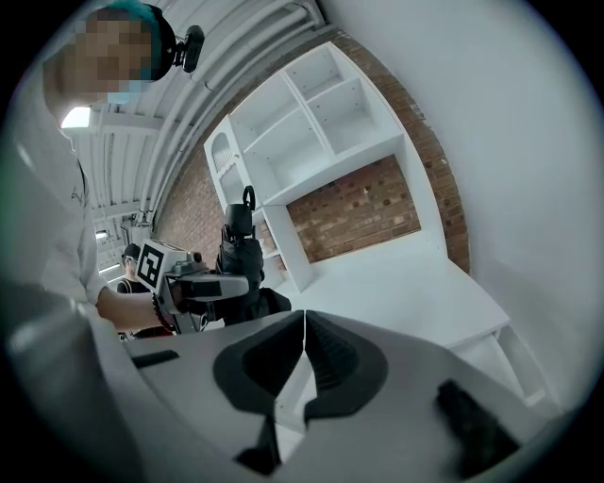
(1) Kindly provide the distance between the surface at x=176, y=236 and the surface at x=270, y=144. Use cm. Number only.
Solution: 247.9
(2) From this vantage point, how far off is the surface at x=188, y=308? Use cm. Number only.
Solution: 18.0
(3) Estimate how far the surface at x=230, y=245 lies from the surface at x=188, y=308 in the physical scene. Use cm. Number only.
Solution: 13.0
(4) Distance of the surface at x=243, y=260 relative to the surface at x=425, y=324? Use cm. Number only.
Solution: 43.3
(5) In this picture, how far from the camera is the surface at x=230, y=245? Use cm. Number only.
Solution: 20.8
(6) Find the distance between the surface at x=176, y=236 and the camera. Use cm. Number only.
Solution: 202.1
